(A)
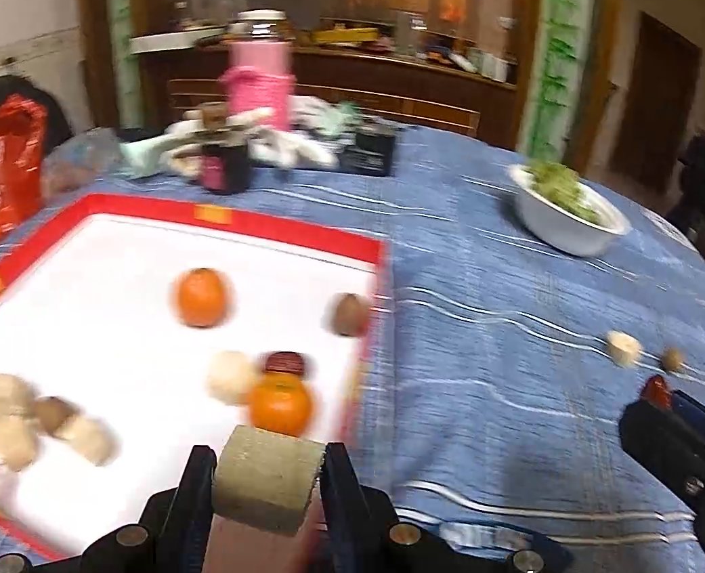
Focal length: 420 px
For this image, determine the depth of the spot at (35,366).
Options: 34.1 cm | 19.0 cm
19.0 cm
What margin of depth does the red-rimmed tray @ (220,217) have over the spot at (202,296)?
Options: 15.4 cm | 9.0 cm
9.0 cm
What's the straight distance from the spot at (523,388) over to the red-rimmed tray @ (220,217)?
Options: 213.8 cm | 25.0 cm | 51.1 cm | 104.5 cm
25.0 cm
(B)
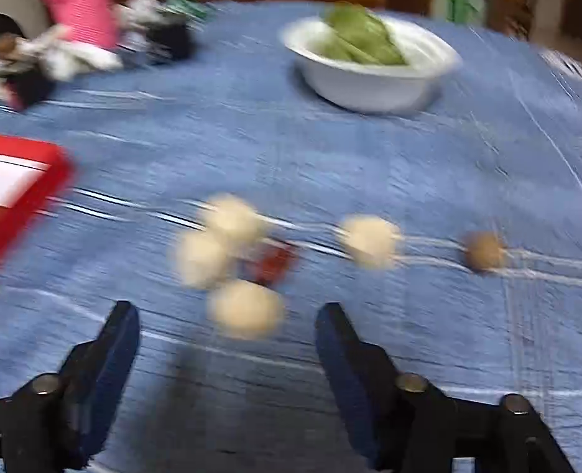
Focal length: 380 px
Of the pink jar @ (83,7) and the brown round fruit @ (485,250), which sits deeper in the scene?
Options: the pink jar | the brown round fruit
the pink jar
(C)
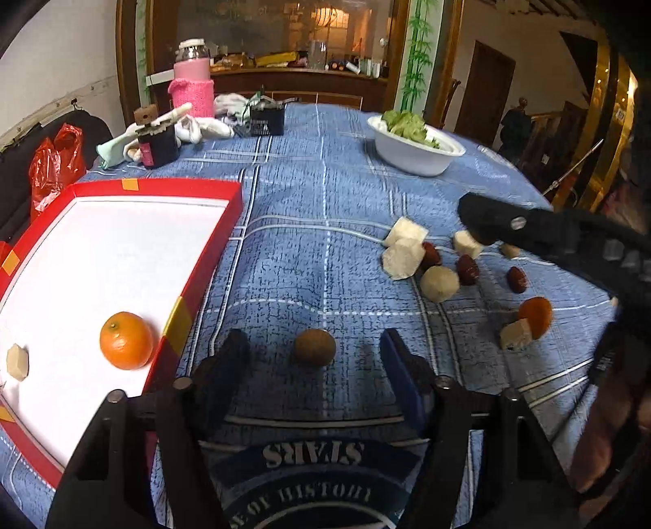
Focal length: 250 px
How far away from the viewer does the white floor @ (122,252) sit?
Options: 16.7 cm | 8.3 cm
16.7 cm
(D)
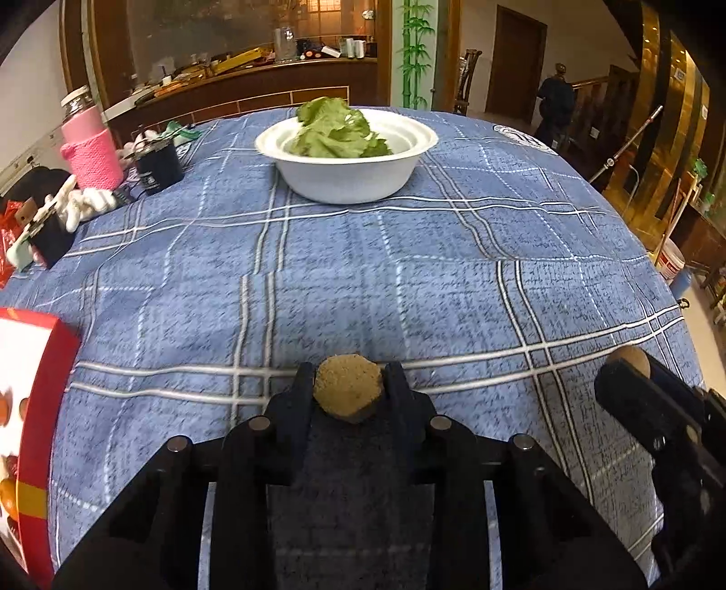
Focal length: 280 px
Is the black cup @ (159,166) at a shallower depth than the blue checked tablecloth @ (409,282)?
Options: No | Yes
No
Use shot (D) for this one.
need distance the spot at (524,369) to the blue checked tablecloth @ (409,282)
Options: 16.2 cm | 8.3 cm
8.3 cm
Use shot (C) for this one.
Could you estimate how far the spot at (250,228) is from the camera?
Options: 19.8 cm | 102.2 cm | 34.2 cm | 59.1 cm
19.8 cm
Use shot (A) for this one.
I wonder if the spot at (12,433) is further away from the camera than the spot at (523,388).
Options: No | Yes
No
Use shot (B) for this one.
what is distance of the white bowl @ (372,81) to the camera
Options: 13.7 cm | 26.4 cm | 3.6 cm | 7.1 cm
26.4 cm
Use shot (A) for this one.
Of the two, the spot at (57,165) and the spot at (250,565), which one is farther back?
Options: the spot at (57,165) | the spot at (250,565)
the spot at (57,165)
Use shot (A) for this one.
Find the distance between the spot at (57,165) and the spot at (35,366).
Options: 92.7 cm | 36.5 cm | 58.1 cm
92.7 cm
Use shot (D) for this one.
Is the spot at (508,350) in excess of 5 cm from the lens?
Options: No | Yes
Yes
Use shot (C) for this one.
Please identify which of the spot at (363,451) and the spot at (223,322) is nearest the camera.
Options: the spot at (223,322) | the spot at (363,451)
the spot at (363,451)
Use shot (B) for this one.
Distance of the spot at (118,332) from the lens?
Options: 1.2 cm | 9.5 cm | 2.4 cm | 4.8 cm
9.5 cm
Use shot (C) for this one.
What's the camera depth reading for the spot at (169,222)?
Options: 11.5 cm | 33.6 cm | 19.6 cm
19.6 cm
